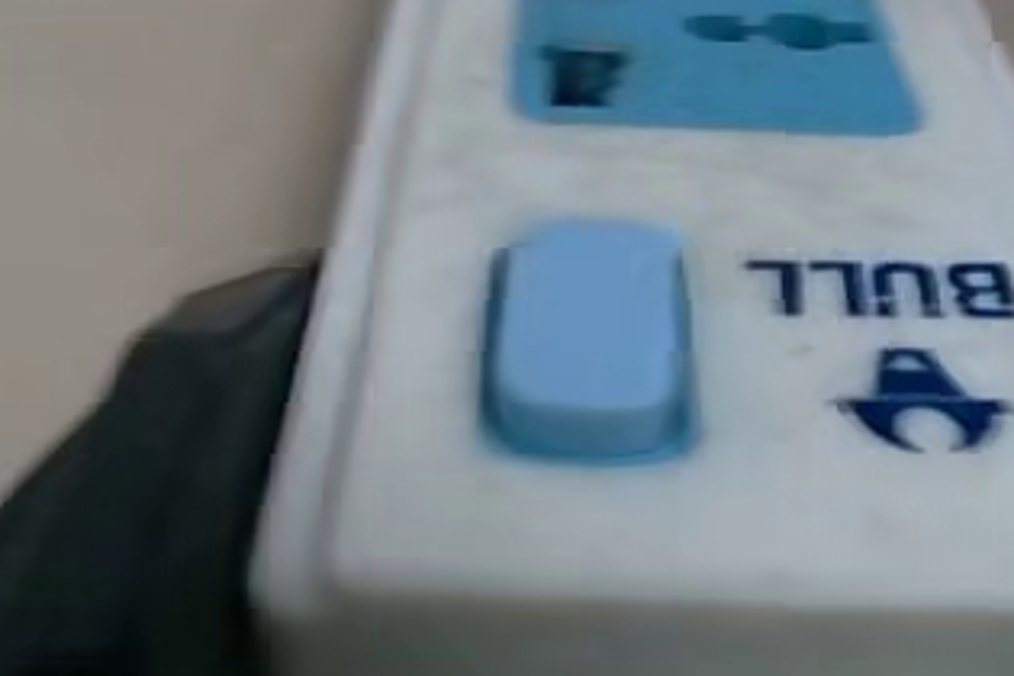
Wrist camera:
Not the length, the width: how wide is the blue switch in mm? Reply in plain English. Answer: The blue switch is approximately 12 mm in width.
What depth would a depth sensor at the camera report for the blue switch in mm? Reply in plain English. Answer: The z-distance from the camera to the blue switch is 78 mm.
